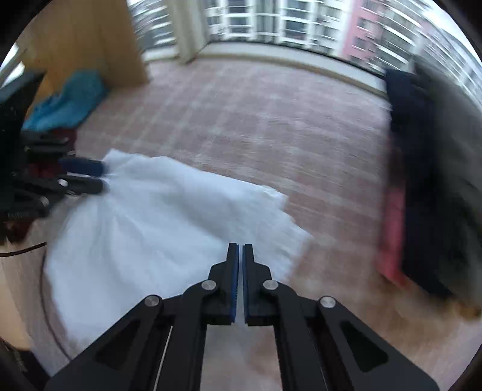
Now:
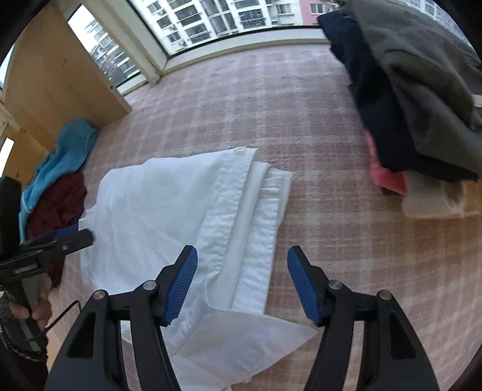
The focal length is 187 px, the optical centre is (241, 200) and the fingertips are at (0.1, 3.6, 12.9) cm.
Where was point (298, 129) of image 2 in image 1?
[327, 183]
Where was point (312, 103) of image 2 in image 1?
[348, 159]
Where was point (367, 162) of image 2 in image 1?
[380, 244]
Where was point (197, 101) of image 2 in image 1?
[226, 104]
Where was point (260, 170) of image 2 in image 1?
[282, 223]
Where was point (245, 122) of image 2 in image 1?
[275, 152]
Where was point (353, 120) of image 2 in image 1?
[379, 193]
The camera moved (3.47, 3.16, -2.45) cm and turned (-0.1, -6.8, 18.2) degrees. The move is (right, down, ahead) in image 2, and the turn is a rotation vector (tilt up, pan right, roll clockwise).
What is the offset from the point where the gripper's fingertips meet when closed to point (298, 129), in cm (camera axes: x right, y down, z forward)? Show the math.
In image 1: (327, 183)
Lens distortion: small
With the camera's turn undone = (327, 183) rotated by (0.1, 6.8, -18.2) degrees = (345, 150)
Shift in x = 345 - 298 = 47 px
Pixels from centre = 345 - 241 = 104 px
Depth = (focal length × move right - pixels from centre × move ahead) / shift = (187 × 3.47 - 104 × (-2.45)) / 47 = (648.89 - (-254.8)) / 47 = 903.69 / 47 = 19.2 cm
Right of the camera ≈ 6.4 cm
Down from the camera ≈ -8.0 cm
From the fingertips = (right, down, depth) - fingertips = (6.4, -8.0, 19.2) - (0.1, 3.6, 12.9) = (6.3, -11.6, 6.3) cm
Would closing now pinch that exact spot? no
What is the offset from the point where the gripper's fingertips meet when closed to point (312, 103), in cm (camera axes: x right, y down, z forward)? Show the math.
In image 1: (348, 159)
Lens distortion: large, but it mostly cancels out here
With the camera's turn undone = (348, 159) rotated by (0.1, 6.8, -18.2) degrees = (359, 118)
Shift in x = 359 - 312 = 47 px
Pixels from centre = 359 - 241 = 118 px
Depth = (focal length × move right - pixels from centre × move ahead) / shift = (187 × 3.47 - 118 × (-2.45)) / 47 = (648.89 - (-289.1)) / 47 = 937.99 / 47 = 20.0 cm
Right of the camera ≈ 8.9 cm
Down from the camera ≈ -12.2 cm
From the fingertips = (right, down, depth) - fingertips = (8.9, -12.2, 20.0) - (0.1, 3.6, 12.9) = (8.8, -15.8, 7.1) cm
Would closing now pinch that exact spot? no
